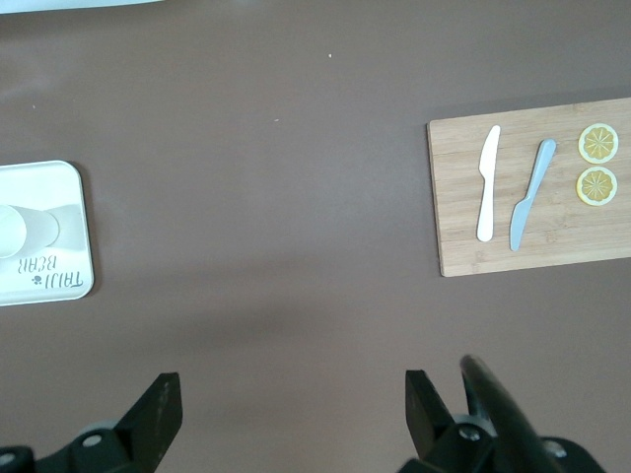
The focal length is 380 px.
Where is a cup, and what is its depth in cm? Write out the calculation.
Pixel: (27, 229)
Endpoints: (29, 209), (29, 254)
Size in the image = 254 − 209 = 45 px
True size ≈ 7.3 cm
Depth = focal length × true size / size in the image = 380 × 7.3 / 45 = 61.6 cm
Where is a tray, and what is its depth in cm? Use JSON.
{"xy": [51, 275], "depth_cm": 61.0}
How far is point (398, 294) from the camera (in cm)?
60.0
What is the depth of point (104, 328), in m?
0.617
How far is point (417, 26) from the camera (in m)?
0.573
